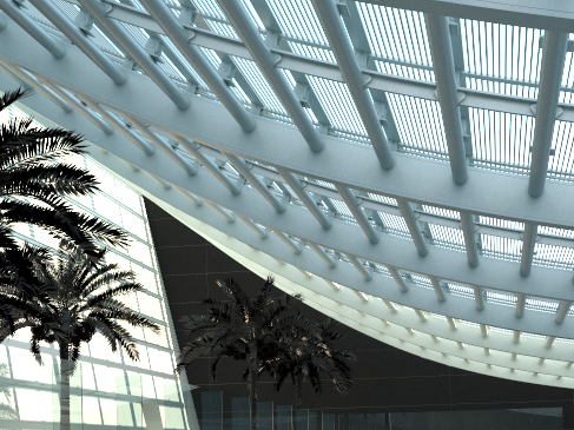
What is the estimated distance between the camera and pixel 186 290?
46.3m

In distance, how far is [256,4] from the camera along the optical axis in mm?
10464

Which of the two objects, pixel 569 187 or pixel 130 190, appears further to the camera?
pixel 130 190

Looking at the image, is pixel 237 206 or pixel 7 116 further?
pixel 7 116

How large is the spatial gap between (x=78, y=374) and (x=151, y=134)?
428 centimetres

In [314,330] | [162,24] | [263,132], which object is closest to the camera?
[162,24]

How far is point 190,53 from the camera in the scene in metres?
11.5

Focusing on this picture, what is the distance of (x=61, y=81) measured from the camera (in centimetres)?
1475

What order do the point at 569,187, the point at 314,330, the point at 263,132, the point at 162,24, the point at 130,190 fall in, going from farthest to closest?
the point at 130,190 → the point at 314,330 → the point at 263,132 → the point at 569,187 → the point at 162,24

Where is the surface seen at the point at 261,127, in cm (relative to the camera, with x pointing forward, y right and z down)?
(1402, -33, -110)

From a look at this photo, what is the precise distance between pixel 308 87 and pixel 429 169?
198 centimetres

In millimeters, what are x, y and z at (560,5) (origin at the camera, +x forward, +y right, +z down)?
(7169, 1817, -1360)

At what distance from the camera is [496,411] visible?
4110 cm

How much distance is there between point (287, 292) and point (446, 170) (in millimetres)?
31728

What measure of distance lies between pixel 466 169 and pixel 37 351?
1852 centimetres

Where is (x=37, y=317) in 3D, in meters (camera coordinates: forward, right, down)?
(22.11, -5.30, 2.18)

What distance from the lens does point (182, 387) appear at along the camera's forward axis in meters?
22.0

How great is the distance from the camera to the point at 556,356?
3014 centimetres

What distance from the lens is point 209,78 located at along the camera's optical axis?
12.2 metres

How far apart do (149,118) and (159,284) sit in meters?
32.1

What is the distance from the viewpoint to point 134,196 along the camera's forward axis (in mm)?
46432

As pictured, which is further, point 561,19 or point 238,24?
point 238,24

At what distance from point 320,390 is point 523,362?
9.93 m
